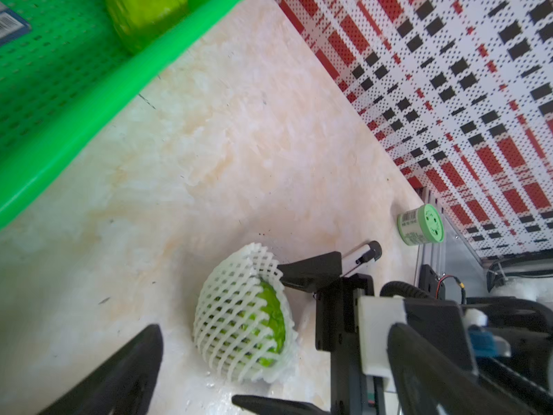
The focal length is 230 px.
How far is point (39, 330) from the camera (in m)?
0.153
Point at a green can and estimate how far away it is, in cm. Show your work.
Pixel: (420, 222)
Edge pixels: (400, 235), (441, 220)
Apparent size = sqrt((441 - 400)^2 + (235 - 220)^2) = 44 px
True size: about 8.2 cm
Depth = focal length * true size / apparent size = 230 * 8.2 / 44 = 42.9 cm
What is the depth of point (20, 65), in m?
0.183
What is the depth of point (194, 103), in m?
0.270
